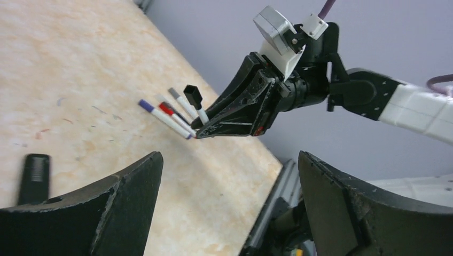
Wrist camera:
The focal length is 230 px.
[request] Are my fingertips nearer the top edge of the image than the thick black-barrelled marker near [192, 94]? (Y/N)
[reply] N.
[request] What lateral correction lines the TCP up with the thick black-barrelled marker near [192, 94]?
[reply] Left: 4.2 cm.
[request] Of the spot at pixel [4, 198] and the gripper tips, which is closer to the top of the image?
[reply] The gripper tips.
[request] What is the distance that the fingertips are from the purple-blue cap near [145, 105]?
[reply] 34.8 cm.
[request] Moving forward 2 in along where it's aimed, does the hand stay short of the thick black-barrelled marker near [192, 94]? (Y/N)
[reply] Y.
